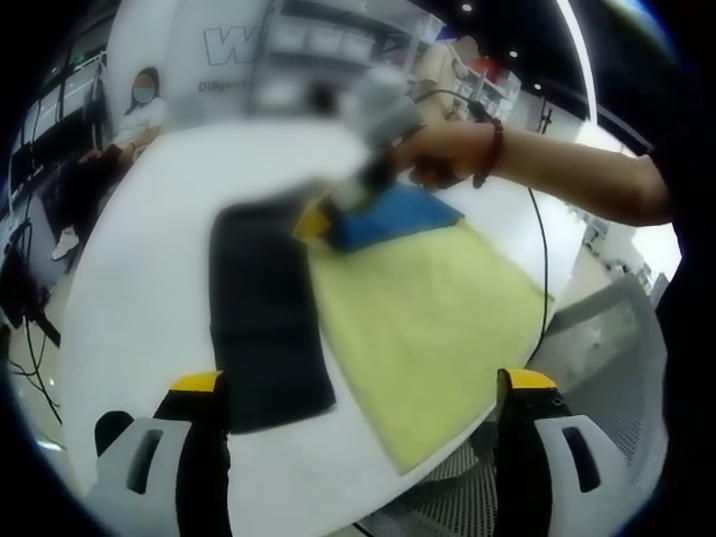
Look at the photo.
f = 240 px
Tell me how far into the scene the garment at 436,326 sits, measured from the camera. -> The garment at 436,326 has a depth from the camera of 23.6 centimetres.
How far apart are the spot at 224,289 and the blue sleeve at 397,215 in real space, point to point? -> The vector from the spot at 224,289 to the blue sleeve at 397,215 has a length of 28.4 centimetres.
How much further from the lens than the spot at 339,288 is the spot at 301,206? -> Along the optical axis, the spot at 301,206 is offset behind the spot at 339,288 by 9.1 centimetres.
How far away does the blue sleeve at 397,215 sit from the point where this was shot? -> Measured from the camera, the blue sleeve at 397,215 is 38.3 centimetres away.
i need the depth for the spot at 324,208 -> The spot at 324,208 appears at a camera distance of 24.6 centimetres.
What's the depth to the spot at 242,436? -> The z-distance from the camera to the spot at 242,436 is 12.2 centimetres.
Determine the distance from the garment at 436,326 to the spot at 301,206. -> The straight-line distance between the garment at 436,326 and the spot at 301,206 is 24.6 centimetres.
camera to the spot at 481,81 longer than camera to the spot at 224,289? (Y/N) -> Y.
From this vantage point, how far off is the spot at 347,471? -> Measured from the camera, the spot at 347,471 is 12.3 centimetres away.
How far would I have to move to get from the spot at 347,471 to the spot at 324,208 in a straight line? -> The distance separating the spot at 347,471 and the spot at 324,208 is roughly 24.4 centimetres.
